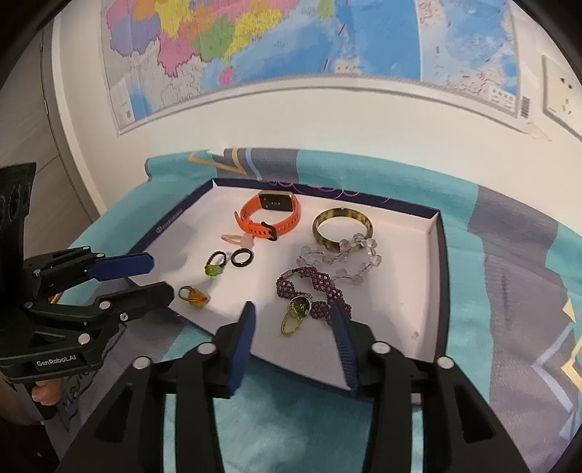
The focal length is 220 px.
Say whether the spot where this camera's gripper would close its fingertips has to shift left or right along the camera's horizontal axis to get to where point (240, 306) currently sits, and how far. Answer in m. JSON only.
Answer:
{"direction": "left", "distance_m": 0.044}

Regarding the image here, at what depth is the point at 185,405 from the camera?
46mm

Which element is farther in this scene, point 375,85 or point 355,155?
point 355,155

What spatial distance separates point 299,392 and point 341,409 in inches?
1.20

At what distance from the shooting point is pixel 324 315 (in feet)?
0.53

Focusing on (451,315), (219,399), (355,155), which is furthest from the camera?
(355,155)

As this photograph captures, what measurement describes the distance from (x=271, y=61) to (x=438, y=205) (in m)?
0.30

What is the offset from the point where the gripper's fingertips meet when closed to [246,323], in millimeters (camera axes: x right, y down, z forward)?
(-22, -5, -35)

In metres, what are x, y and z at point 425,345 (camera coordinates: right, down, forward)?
(0.096, 0.068, 0.130)

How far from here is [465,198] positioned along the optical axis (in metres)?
0.21

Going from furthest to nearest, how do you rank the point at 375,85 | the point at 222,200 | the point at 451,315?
the point at 222,200
the point at 375,85
the point at 451,315

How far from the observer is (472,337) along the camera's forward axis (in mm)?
126

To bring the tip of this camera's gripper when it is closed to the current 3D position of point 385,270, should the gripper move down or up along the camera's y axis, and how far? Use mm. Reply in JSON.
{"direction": "up", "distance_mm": 20}

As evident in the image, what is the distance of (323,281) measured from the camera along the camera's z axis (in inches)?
6.86

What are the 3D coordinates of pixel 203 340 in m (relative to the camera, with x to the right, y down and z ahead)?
(-0.071, 0.071, 0.158)

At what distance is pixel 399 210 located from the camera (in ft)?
0.70

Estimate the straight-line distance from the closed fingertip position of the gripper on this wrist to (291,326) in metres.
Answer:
0.04

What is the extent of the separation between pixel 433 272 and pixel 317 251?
0.360 feet

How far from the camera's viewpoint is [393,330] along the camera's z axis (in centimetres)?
14.6

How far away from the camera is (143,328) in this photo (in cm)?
16.7

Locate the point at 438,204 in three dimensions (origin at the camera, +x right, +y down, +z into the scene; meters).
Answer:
(0.187, -0.061, 0.237)

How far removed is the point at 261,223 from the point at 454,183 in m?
0.24

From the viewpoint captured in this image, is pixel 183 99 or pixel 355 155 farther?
pixel 183 99

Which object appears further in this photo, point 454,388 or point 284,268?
point 284,268

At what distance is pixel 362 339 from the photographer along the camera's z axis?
3.32 inches

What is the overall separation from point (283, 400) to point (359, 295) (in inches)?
3.90

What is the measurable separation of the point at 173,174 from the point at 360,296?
464 millimetres
